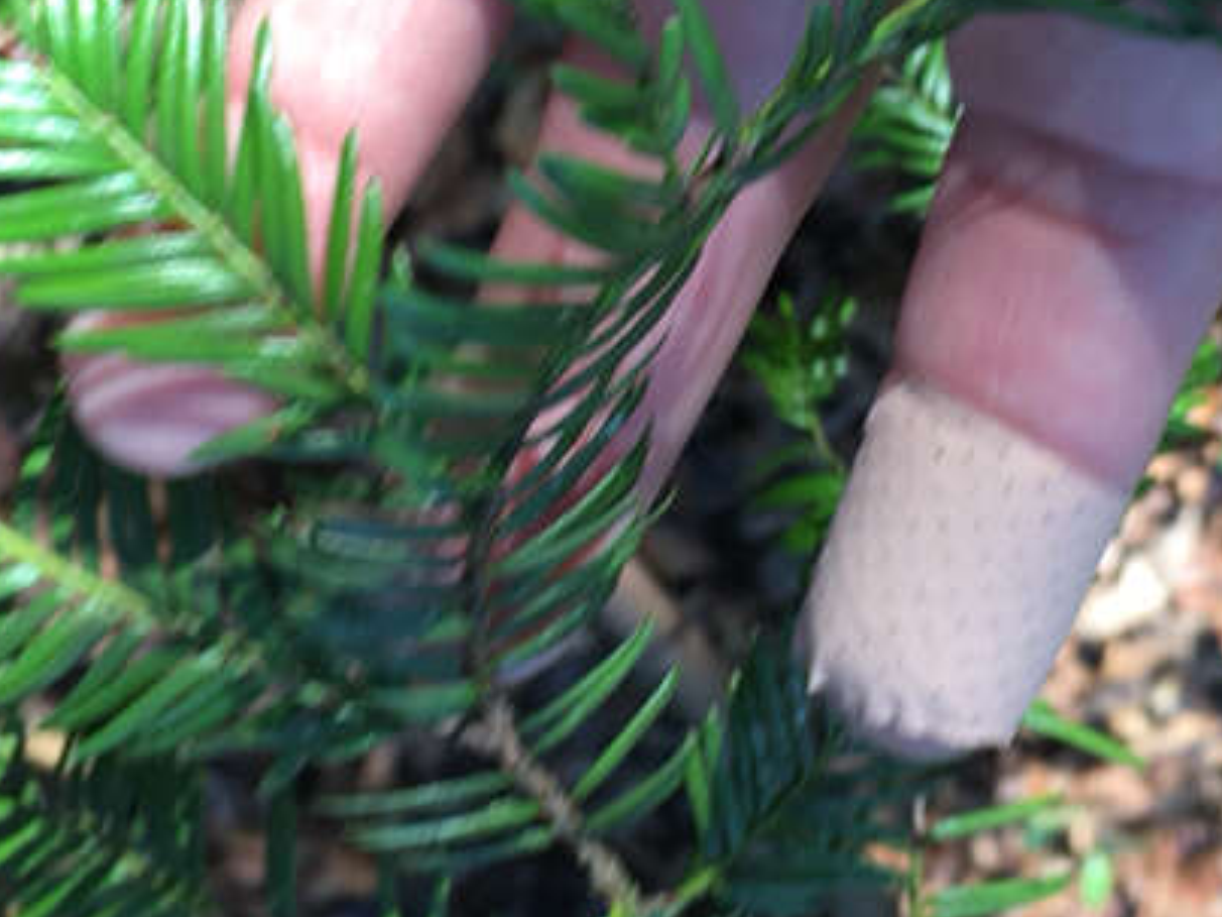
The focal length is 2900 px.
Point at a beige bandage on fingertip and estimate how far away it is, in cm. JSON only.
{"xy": [951, 573], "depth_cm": 20.7}
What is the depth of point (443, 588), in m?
0.16
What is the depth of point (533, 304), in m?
0.14
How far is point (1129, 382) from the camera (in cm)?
21.8
